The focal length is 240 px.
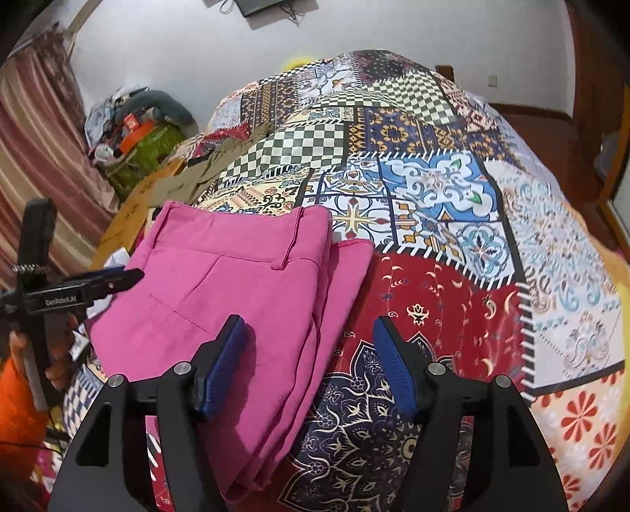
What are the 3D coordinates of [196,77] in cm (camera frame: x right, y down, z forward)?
(-75.4, -124.0, 116.3)

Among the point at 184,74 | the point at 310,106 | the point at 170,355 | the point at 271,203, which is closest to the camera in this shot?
the point at 170,355

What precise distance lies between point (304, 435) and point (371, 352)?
52mm

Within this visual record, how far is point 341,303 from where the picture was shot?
4.99 inches

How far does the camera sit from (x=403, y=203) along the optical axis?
0.203 m

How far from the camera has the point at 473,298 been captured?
0.519ft

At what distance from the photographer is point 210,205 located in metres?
0.274

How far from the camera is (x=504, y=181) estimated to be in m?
0.193

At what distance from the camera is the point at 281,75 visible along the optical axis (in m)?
0.661

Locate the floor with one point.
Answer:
[539,139]

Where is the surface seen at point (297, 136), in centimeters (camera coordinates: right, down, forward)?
(-1.5, -18.3, 32.5)

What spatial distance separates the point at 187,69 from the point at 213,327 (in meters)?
1.812

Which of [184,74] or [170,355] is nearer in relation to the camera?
[170,355]

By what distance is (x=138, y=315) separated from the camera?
14.7 centimetres

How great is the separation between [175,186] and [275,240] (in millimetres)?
497

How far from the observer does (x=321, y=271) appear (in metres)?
0.136

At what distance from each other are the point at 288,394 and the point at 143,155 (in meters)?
1.714

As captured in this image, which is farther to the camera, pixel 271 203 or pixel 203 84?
pixel 203 84
